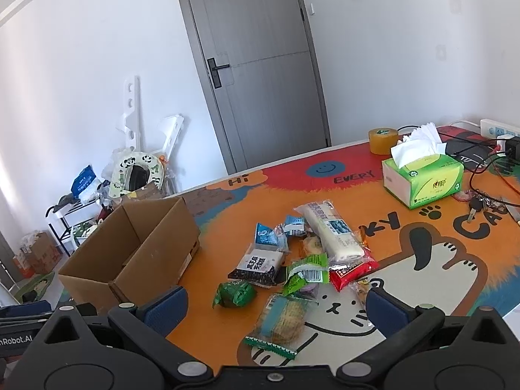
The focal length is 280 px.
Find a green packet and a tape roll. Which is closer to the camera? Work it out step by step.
Green packet: pixel (236, 293), depth ≈ 33.3 cm
Tape roll: pixel (383, 140), depth ≈ 63.3 cm
Compare the depths: 33.3 < 63.3
Closer to the camera: green packet
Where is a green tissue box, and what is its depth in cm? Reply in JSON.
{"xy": [422, 181], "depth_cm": 41.1}
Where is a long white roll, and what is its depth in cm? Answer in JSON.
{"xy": [333, 232], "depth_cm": 35.5}
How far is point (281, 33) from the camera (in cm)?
169.2
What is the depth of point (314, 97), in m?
1.996
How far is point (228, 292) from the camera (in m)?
0.336
